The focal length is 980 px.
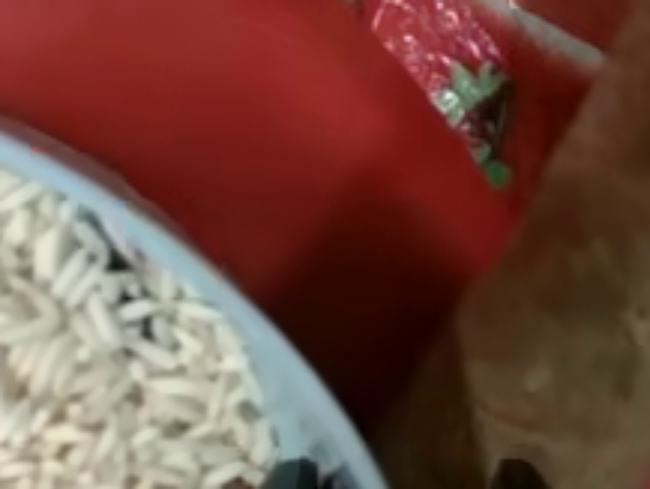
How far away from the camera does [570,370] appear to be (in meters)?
0.102

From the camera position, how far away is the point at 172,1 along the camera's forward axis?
0.111 meters

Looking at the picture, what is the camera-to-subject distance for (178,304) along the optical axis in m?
0.114

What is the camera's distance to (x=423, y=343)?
0.417ft

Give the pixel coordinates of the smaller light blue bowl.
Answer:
(325,436)

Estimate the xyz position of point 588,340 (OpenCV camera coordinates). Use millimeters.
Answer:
(28, 10, 102)

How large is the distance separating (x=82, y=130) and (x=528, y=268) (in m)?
0.053

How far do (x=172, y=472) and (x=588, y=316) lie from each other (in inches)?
1.98

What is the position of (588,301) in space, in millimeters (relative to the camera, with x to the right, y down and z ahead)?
(28, 6, 102)

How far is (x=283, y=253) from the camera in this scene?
0.122 m

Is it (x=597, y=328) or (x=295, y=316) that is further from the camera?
(x=295, y=316)

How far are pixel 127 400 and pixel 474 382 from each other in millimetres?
39

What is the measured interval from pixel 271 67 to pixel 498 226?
0.115 feet

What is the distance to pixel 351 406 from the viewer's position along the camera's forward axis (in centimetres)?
12.8

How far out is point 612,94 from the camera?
0.106 metres

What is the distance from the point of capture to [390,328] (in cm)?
12.6
